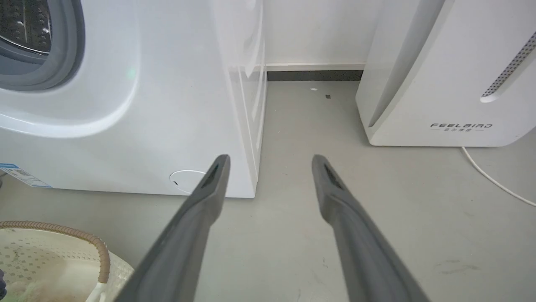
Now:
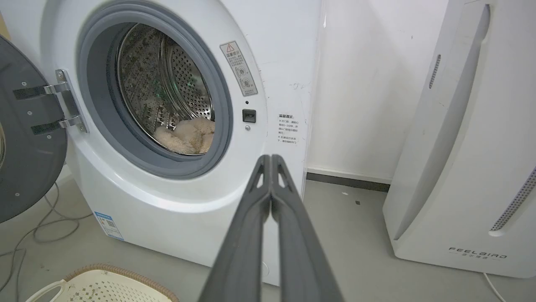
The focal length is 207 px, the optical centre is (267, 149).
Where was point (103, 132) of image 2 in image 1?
out of view
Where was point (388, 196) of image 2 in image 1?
[361, 82]
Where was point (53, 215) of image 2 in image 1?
out of view
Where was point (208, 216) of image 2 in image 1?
[114, 134]
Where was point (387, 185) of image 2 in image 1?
[360, 71]
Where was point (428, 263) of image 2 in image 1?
[405, 146]
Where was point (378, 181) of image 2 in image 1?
[349, 68]
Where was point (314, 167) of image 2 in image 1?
[275, 63]
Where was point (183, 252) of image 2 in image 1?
[121, 185]
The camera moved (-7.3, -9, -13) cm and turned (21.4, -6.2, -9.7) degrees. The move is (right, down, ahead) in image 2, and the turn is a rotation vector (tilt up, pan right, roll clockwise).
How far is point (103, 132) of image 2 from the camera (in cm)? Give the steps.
In image 1: out of view, so can't triangulate
Estimated depth ≈ 45.8 cm
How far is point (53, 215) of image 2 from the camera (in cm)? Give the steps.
In image 1: out of view, so can't triangulate
Estimated depth ≈ 77.5 cm
